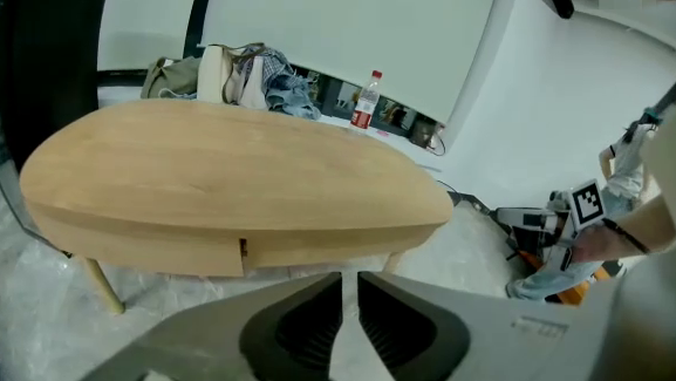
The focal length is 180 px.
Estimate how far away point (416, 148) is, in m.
1.24
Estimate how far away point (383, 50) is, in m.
0.88
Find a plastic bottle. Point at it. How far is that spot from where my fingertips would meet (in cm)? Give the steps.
Where the fingertips would meet: at (353, 260), depth ≈ 11.0 cm
Plastic bottle: at (368, 101), depth ≈ 52.7 cm
Forward = object depth - fingertip depth = 52.7 - 11.0 = 41.7 cm
Right of the fingertips ≈ 7.7 cm
Down from the fingertips ≈ -30.0 cm
Distance = sqrt(forward^2 + right^2 + down^2) = sqrt(41.7^2 + 7.7^2 + (-30.0)^2) = 51.9 cm
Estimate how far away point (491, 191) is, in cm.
158.5
